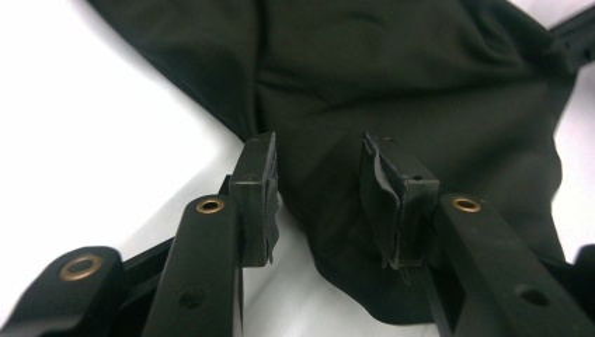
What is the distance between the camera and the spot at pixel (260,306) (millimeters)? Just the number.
113
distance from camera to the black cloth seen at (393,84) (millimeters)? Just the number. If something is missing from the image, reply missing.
161
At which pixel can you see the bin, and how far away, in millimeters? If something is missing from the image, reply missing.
missing
